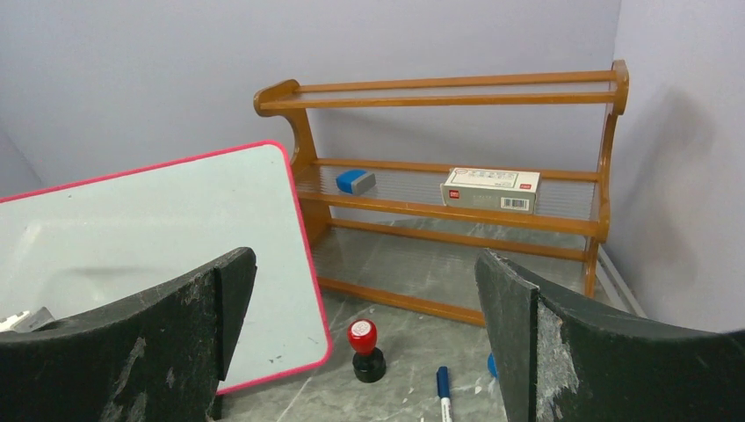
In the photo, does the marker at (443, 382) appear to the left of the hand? no
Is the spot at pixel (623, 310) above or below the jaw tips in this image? below
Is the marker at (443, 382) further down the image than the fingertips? yes
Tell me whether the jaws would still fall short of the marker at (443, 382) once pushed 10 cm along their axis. no
